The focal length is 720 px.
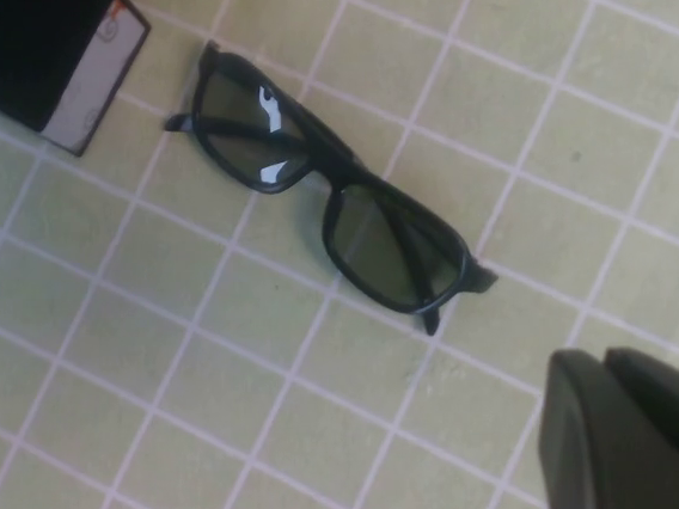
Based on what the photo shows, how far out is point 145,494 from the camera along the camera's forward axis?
1.008ft

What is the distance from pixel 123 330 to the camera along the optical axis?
313 mm

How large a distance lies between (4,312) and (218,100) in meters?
0.132

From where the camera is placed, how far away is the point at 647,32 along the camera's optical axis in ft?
1.019

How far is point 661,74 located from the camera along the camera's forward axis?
1.013 feet

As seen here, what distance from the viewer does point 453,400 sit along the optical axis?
0.304m

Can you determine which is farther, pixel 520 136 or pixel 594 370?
pixel 520 136

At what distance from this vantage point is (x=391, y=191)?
0.308 meters

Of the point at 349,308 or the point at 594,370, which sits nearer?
the point at 594,370

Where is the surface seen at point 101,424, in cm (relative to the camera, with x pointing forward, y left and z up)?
(31.1, 10.3, -7.4)

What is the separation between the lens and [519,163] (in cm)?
31.0

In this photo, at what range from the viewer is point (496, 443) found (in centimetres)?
30.1

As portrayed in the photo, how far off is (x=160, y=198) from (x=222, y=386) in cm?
8.6

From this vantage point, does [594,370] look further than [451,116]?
No

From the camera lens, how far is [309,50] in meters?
0.319

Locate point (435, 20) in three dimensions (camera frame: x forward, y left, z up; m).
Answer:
(0.317, -0.041, 0.100)

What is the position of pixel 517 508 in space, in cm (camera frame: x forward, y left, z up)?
(29.9, -7.3, -10.5)

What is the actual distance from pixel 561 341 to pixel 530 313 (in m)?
0.017

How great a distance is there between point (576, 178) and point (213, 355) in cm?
17.1

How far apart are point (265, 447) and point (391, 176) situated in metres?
0.128
